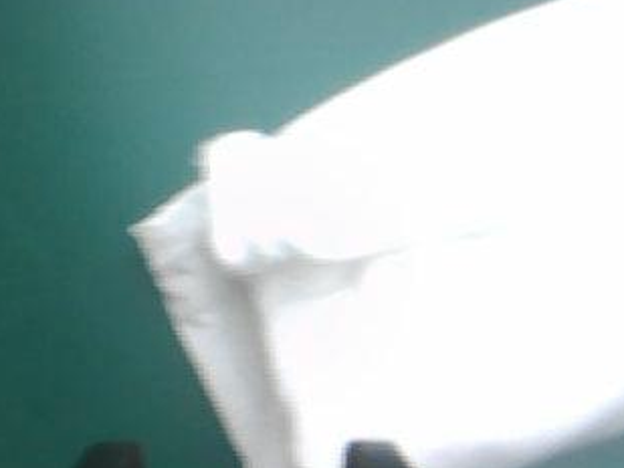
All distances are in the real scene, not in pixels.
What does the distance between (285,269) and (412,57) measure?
0.081 meters

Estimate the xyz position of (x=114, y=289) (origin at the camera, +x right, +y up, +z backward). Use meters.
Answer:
(-0.066, -0.019, -0.329)

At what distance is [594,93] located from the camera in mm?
318

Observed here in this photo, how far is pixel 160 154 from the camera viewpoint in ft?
1.104

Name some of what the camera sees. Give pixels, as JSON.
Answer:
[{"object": "T-shirt", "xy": [552, 220]}]

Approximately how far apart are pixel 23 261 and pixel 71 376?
0.139ft

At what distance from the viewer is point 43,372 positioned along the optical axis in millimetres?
325

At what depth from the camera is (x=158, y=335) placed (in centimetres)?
32.7

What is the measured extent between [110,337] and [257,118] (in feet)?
0.293

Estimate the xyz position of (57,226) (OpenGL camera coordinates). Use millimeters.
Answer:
(-86, 2, -333)

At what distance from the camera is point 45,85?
13.41 inches

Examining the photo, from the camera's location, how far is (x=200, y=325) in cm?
31.8

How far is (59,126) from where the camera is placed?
338mm

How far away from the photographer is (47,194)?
334 millimetres

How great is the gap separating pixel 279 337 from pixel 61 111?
111 millimetres
